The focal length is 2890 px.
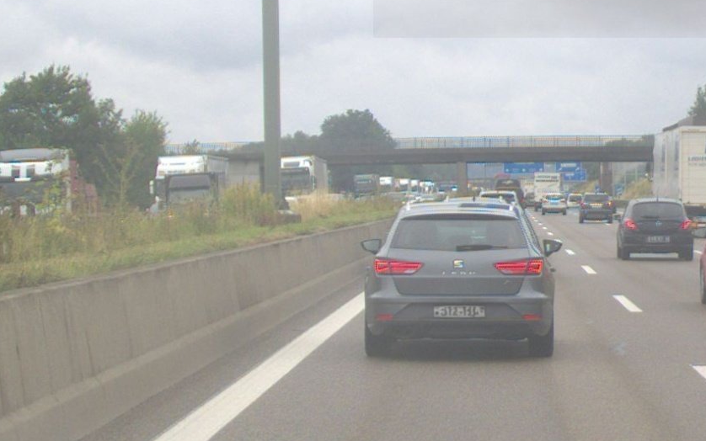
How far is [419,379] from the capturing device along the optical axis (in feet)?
76.8

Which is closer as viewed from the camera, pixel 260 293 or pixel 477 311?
pixel 477 311

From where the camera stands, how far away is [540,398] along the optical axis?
2121 centimetres

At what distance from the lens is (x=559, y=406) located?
20308mm

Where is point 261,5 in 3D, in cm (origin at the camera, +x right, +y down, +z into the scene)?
(-191, -451, 6102)

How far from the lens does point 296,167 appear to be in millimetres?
61284

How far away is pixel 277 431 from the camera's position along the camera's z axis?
1851cm

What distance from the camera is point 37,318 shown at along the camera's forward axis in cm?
1599

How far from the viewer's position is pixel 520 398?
2120 centimetres

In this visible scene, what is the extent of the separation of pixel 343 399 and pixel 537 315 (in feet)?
11.5

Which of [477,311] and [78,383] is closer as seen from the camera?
[78,383]

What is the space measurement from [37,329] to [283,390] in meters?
6.23

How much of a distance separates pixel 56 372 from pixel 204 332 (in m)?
7.40

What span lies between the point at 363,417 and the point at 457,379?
4251 millimetres

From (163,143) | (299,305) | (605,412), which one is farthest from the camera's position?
(163,143)

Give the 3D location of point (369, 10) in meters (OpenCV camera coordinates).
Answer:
(0.34, -4.39, 60.79)

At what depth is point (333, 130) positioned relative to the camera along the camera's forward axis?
200 ft

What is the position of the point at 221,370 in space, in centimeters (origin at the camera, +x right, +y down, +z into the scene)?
(-108, 123, 2379)

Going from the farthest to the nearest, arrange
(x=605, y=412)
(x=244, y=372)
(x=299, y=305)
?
(x=299, y=305), (x=244, y=372), (x=605, y=412)

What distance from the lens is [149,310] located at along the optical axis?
20.5 meters

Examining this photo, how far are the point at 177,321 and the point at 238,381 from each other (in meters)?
1.16

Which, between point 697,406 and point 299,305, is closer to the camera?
point 697,406

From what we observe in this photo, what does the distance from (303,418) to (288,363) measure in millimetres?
6204
